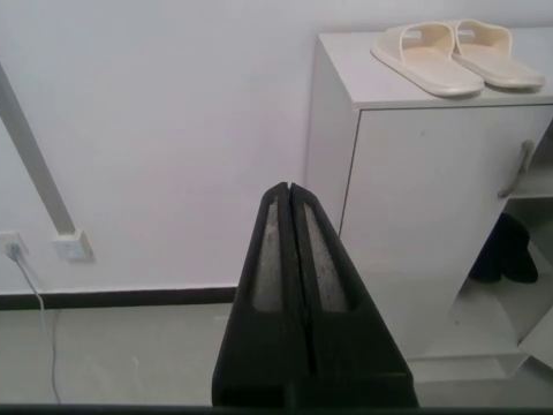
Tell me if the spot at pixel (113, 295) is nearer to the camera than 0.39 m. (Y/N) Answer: N
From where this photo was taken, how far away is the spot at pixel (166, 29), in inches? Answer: 22.9 in
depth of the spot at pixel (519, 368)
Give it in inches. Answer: 37.7 in
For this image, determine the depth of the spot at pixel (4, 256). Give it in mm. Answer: 843 mm
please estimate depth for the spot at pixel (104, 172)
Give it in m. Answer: 0.728 m
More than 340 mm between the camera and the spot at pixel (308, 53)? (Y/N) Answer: Y
